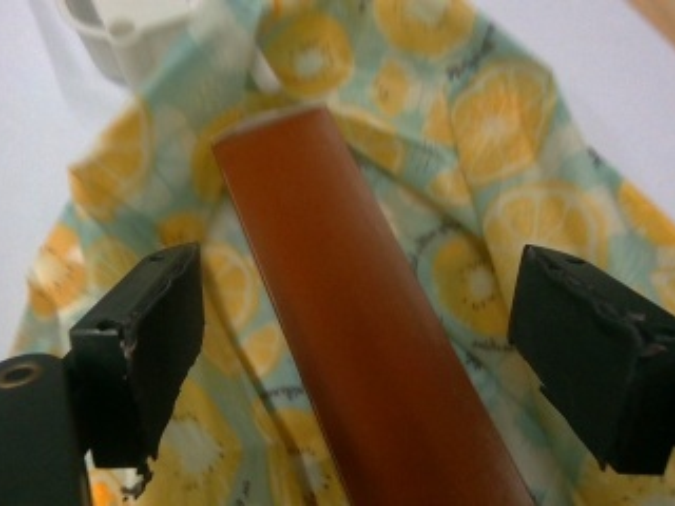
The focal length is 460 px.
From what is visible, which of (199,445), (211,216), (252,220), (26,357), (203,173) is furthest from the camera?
(211,216)

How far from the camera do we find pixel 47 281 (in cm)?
19.0

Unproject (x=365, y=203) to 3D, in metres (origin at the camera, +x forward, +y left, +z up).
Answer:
(0.166, -0.010, 0.018)

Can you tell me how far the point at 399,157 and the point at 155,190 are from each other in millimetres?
109

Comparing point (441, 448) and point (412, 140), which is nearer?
point (441, 448)

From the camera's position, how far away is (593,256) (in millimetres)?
150

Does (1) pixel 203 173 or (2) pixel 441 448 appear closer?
(2) pixel 441 448

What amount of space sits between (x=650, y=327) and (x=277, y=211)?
0.388ft

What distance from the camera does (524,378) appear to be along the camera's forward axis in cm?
19.9

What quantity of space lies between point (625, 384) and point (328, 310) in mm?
92

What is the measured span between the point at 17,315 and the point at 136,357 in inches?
6.54

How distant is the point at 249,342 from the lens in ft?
0.641

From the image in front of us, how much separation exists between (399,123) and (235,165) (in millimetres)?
85

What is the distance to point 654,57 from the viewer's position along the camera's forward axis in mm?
305

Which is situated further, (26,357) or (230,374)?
(230,374)

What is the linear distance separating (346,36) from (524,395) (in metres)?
0.181

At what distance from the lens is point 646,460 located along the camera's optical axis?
7.3 cm

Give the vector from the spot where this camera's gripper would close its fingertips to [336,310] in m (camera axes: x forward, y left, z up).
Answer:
(0.037, 0.003, -0.010)

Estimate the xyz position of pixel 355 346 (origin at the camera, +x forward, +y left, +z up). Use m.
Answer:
(0.146, -0.005, -0.030)

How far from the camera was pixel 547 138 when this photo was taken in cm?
17.0

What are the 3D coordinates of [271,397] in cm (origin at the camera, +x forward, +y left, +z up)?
(18.9, 2.8, -6.0)

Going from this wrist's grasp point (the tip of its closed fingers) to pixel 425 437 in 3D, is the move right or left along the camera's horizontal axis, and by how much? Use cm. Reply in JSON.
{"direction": "right", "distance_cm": 2.3}

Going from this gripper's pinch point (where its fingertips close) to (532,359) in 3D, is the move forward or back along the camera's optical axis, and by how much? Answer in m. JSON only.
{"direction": "back", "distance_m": 0.018}

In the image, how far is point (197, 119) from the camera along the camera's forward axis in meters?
0.165

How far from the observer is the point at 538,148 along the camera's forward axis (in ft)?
0.569

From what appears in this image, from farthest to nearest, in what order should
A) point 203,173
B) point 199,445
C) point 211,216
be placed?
point 211,216 > point 203,173 > point 199,445

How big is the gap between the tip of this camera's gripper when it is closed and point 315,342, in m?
0.040
